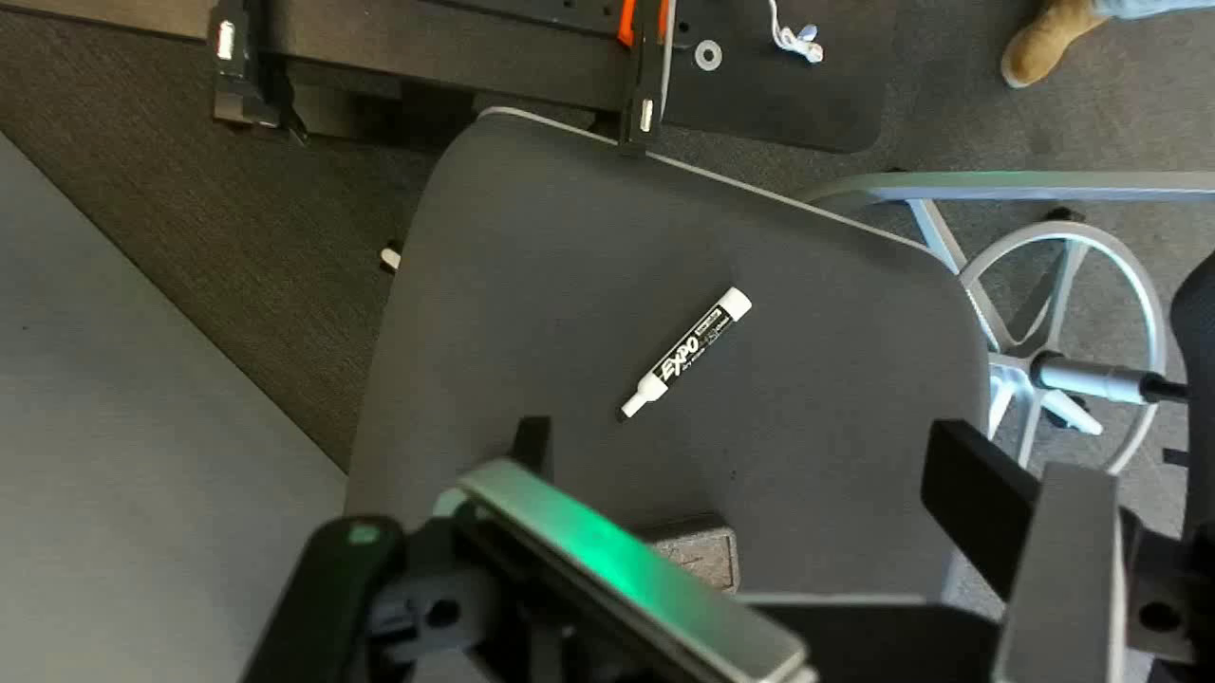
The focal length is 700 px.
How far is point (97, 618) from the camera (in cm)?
50.2
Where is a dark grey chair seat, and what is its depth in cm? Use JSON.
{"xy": [836, 360], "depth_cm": 51.2}
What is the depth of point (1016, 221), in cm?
131.0
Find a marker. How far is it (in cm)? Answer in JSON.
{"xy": [687, 354], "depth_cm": 47.6}
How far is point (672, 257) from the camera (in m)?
0.471
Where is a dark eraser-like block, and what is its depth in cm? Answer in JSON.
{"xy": [708, 559], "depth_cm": 49.0}
